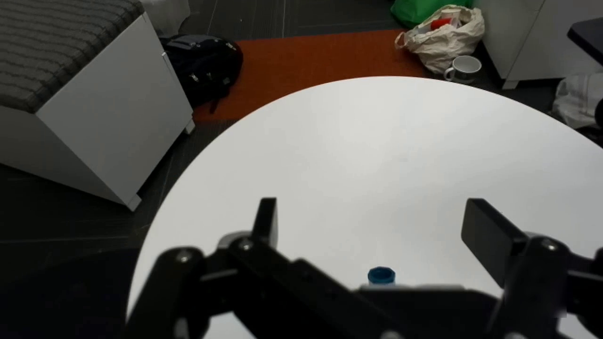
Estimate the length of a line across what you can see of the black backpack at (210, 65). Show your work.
Physical span ≈ 30.0 cm
Edge pixels: (195, 34), (225, 96)
Span in pixels = sqrt((225 - 195)^2 + (96 - 34)^2) = 69 px
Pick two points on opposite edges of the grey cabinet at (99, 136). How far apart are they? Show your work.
Physical span ≈ 60.3 cm
Edge pixels: (39, 175), (180, 85)
Span in pixels = sqrt((180 - 39)^2 + (175 - 85)^2) = 167 px
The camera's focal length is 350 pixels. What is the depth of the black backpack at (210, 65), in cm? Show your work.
Depth = focal length * physical span / span in pixels = 350 * 30.0 / 69 = 152.2 cm
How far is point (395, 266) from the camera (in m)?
0.371
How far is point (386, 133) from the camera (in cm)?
48.2
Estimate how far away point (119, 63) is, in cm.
104.9
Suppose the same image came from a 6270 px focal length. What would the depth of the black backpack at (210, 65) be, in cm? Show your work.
Depth = focal length * physical span / span in pixels = 6270 * 30.0 / 69 = 2726.1 cm
